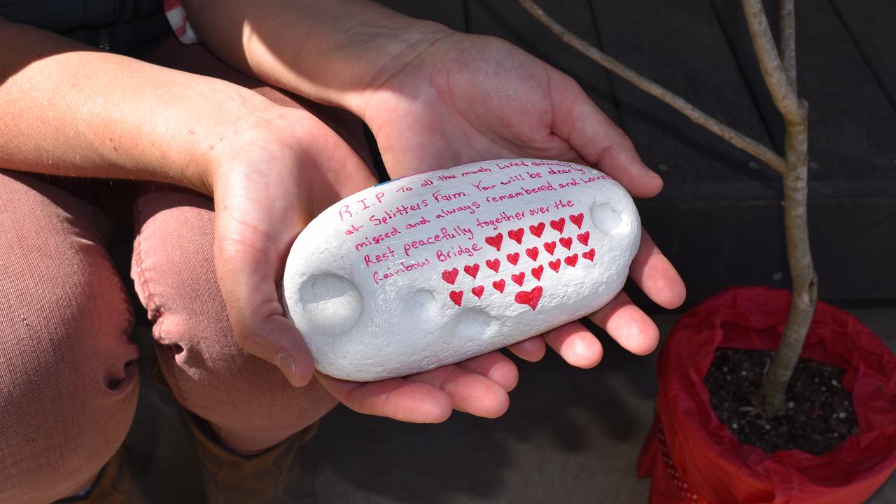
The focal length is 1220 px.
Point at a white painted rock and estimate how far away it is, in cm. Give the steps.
Location: (458, 264)
Opposite edges: (288, 309), (635, 215)
Size in pixels = sqrt((635 - 288)^2 + (309 - 215)^2) = 360 px
Physical size: about 16.5 cm
Depth = focal length * physical size / size in pixels = 1220 * 16.5 / 360 = 55.9 cm
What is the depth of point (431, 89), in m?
0.623
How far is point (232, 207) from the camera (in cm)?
54.2
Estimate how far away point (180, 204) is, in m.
0.599
